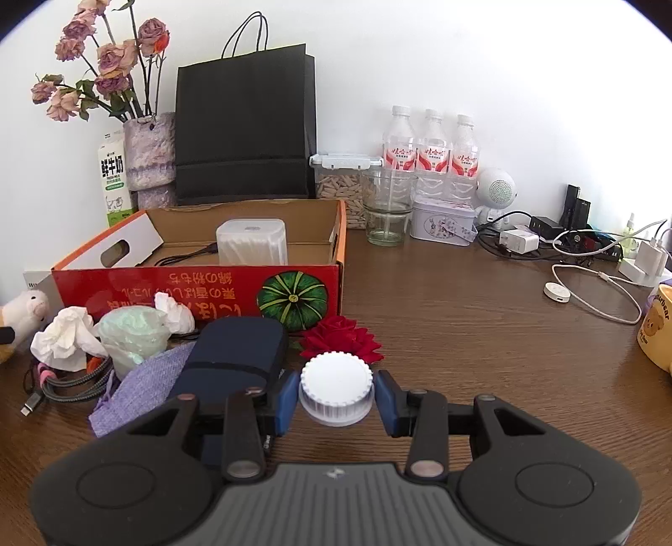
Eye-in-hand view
Distance of the spot at (x=534, y=191) from camera < 100 centimetres?
(A) No
(B) Yes
B
Tell me whether the spot at (x=187, y=137) is closer to the camera than the spot at (x=90, y=418).
(A) Yes
(B) No
B
Please report how much more distance separates the camera from the spot at (x=428, y=96) than from the spot at (x=565, y=333).
(A) 40 centimetres
(B) 21 centimetres
B
What is the depth value of the spot at (x=115, y=376)?
(A) 43 centimetres
(B) 20 centimetres
B
